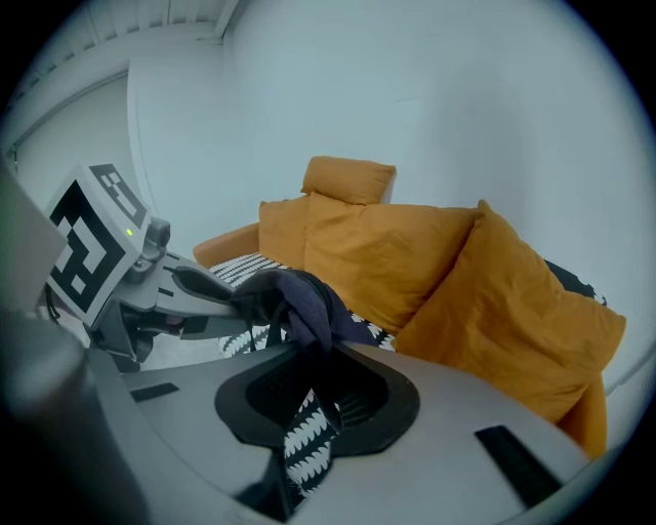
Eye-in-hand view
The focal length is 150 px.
camera to the spot at (x=242, y=230) distance pls
[inches] Answer in a sentence.
=> The distance between the lens and the spot at (x=242, y=230) is 36.3 inches.
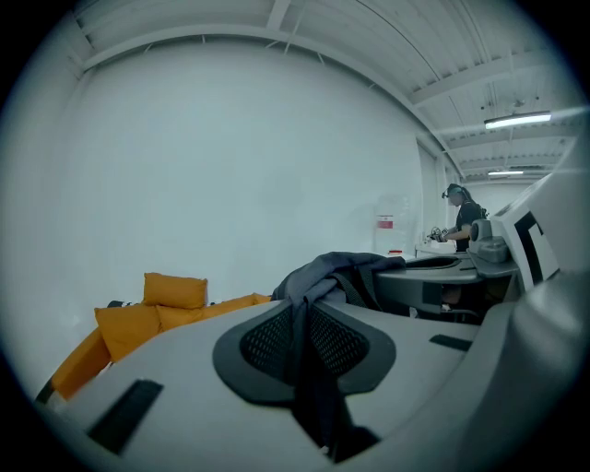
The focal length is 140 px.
camera to the spot at (x=343, y=115) distance pls
[inches] Answer in a sentence.
=> The distance between the lens and the spot at (x=343, y=115) is 38.8 inches.
